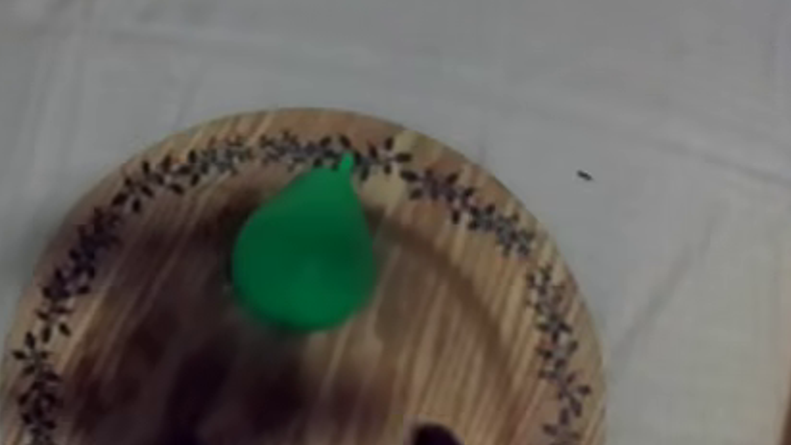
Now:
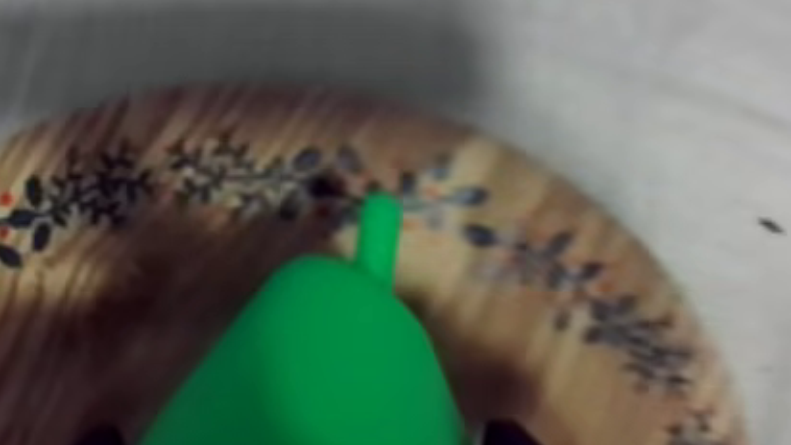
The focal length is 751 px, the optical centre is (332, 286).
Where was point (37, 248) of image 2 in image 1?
[192, 184]
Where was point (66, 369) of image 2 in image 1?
[203, 246]
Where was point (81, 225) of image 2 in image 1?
[215, 173]
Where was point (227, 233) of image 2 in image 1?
[287, 177]
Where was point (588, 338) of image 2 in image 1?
[471, 227]
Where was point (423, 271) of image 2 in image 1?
[382, 195]
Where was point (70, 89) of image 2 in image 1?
[208, 112]
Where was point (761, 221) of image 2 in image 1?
[579, 173]
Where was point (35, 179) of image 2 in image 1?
[193, 151]
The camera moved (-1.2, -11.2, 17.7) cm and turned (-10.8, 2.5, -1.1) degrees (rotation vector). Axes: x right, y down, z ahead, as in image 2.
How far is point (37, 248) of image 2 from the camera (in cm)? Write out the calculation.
Match in image 1: (192, 184)
Lens distortion: too large to triangulate
Estimated depth ≈ 17.6 cm
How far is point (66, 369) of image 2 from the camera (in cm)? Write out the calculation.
Match in image 1: (203, 246)
Lens distortion: too large to triangulate
Estimated depth ≈ 18.4 cm
